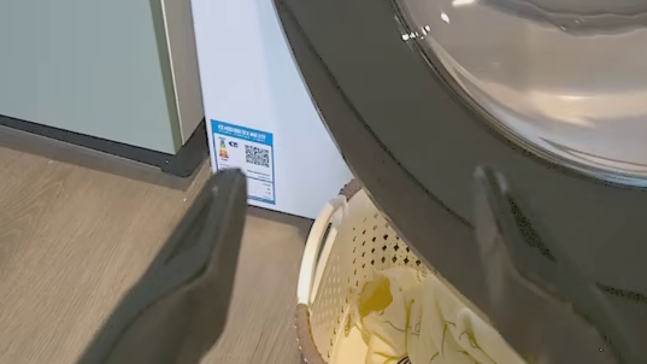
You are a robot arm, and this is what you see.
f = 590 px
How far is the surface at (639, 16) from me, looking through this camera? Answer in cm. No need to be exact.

41 centimetres

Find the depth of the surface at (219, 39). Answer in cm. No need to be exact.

51 centimetres

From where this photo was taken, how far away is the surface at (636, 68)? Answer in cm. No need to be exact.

43 centimetres

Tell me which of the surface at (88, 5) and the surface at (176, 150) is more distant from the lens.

The surface at (176, 150)

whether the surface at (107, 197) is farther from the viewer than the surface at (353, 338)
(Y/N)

Y

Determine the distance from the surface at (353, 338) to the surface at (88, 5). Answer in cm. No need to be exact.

38 centimetres

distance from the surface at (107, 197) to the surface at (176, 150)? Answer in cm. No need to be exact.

14 centimetres

